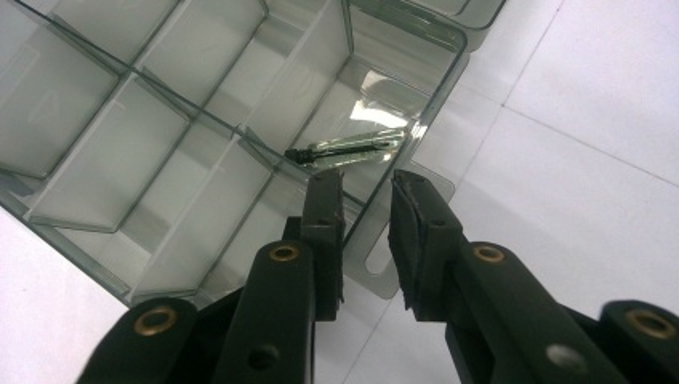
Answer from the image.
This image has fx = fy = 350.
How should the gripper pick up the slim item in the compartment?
Grip it gently around its middle and lift it straight up, clear of the compartment walls.

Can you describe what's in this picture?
A black two-fingered gripper is held over a clear divided container with a small slim item in one compartment, on a pale surface with thin lines.

I want to know how far the organiser box seen at x=199, y=127 is from the camera. Answer in inches. Round it. Leave out the unit.
6

depth from camera for the spot at pixel x=575, y=143
Answer in inches. Round it. Leave out the unit.
5

How far does the spot at pixel x=322, y=216 lie from the point of view of this shot (inches)? Round it. Leave out the unit.
3

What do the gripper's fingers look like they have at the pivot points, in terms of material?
Brass-coloured metal

